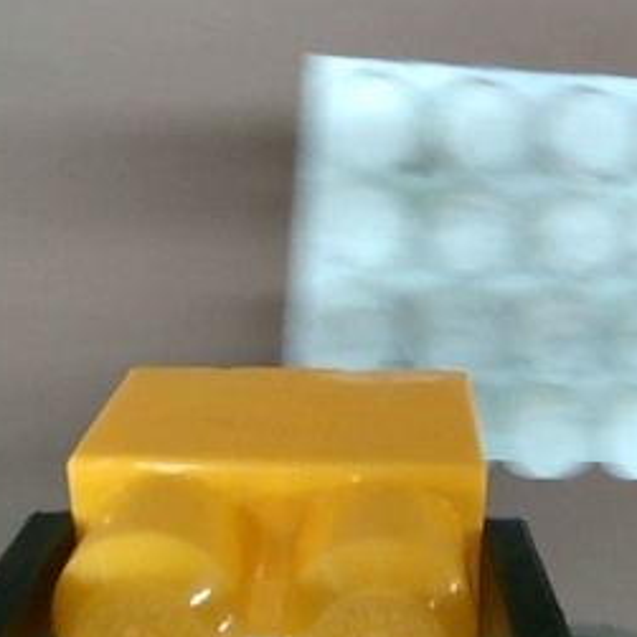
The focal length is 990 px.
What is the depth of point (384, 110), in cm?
28.0
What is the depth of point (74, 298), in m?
0.302
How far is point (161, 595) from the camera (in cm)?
13.1
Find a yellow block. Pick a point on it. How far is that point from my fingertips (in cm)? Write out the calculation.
Where the fingertips would meet: pixel (278, 560), depth: about 16.4 cm
Yellow block: pixel (295, 508), depth: about 14.6 cm
Forward = object depth - fingertip depth = 14.6 - 16.4 = -1.8 cm
Right of the fingertips: about 0.4 cm
Down from the fingertips: about -1.5 cm
Straight-line distance = sqrt(forward^2 + right^2 + down^2) = sqrt((-1.8)^2 + 0.4^2 + (-1.5)^2) = 2.4 cm
